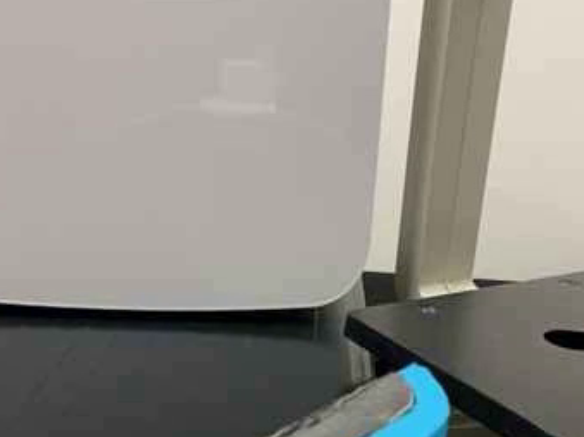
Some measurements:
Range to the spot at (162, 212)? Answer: 49.2 cm
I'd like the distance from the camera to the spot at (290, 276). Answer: 50.4 cm
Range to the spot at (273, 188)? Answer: 48.4 cm
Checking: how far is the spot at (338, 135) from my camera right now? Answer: 47.1 cm
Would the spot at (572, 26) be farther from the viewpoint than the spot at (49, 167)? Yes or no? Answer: yes
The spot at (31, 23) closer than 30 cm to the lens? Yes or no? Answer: no
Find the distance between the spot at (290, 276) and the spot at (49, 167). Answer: 16.1 cm
